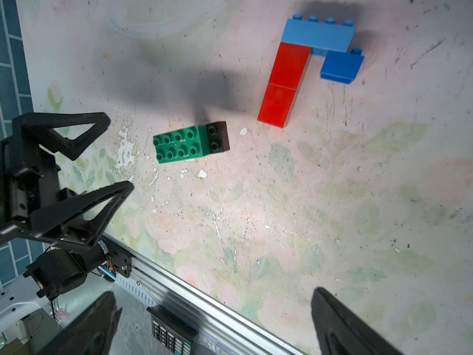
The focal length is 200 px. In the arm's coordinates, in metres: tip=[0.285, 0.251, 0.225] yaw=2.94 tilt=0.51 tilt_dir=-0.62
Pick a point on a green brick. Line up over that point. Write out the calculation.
Green brick: at (181, 144)
Where the gripper would land: (280, 183)
Offset right in the image ~ -0.097 m
Offset up in the image ~ 0.053 m
Image right, in the arm's axes = (cos(yaw), sin(yaw)) = (cos(2.94), sin(2.94)) = (-0.980, 0.200)
Image up, in the arm's axes = (-sin(yaw), cos(yaw)) = (-0.200, -0.980)
Move = offset right * image right + offset up * image up = -0.097 * (-0.980, 0.200) + 0.053 * (-0.200, -0.980) = (0.084, -0.071) m
New position = tip + move = (0.285, 0.251) + (0.084, -0.071) = (0.369, 0.180) m
Distance to move = sqrt(0.084**2 + (-0.071)**2) = 0.110 m
Lined up before the move (within 0.02 m)? 0.110 >= 0.02, so no
